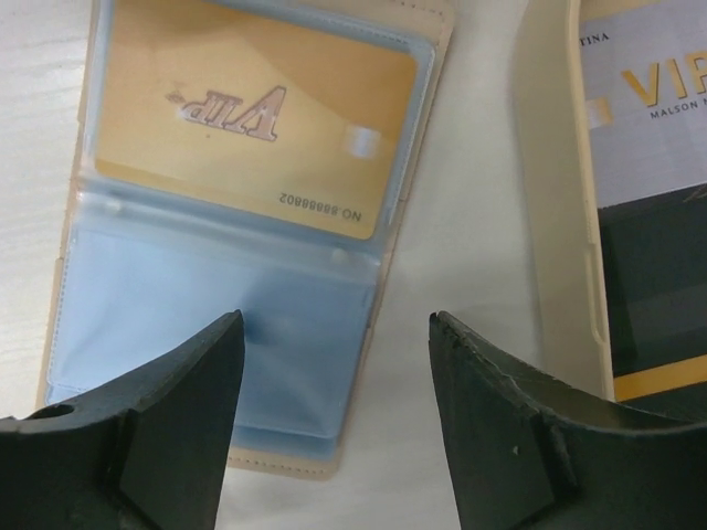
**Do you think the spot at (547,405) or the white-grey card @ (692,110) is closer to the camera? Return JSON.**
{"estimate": "spot at (547,405)"}

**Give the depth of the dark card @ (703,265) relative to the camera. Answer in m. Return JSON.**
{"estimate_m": 0.141}

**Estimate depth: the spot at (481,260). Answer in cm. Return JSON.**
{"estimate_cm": 15.8}

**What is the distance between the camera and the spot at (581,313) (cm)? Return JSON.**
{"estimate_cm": 12.7}

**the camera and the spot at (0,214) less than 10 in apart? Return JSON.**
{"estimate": true}

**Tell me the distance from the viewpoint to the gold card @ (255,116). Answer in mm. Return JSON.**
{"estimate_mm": 138}

